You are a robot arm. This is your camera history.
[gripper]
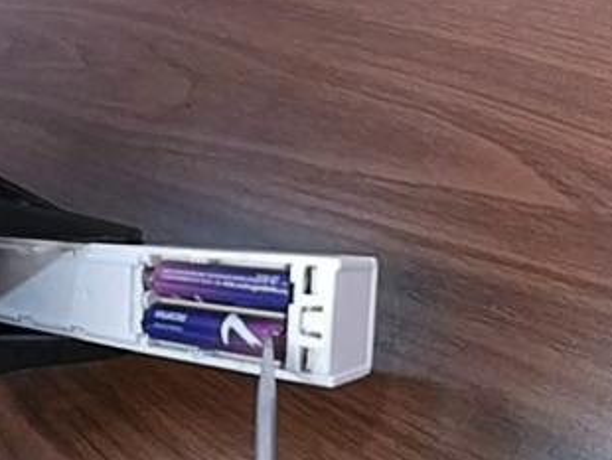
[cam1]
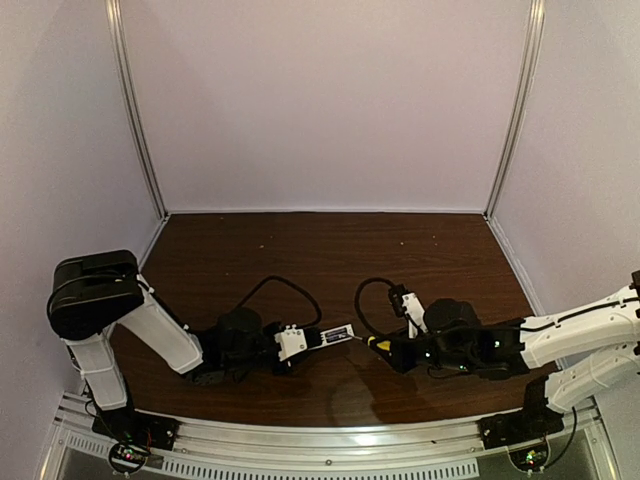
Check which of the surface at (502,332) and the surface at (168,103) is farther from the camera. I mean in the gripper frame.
The surface at (168,103)
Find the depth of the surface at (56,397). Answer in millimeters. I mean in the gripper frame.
About 246 millimetres
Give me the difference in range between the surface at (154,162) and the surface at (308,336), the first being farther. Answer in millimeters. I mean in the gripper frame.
About 139 millimetres
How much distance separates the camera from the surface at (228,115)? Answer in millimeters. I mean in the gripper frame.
About 288 millimetres
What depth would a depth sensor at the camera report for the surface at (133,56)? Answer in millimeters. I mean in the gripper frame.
About 340 millimetres
